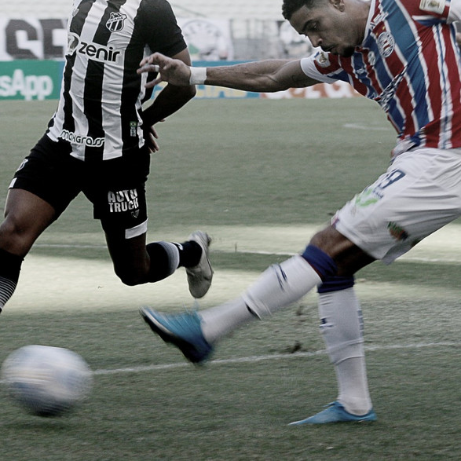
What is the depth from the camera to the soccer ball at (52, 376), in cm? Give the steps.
Opposite edges: (1, 379), (93, 379)
Physical size parallel to the image plane ≈ 30.6 cm
Size in the image = 93 - 1 = 92 px
Focal length ≈ 2720 px
Distance = focal length * physical size / size in the image = 2720 * 30.6 / 92 = 904.7 cm
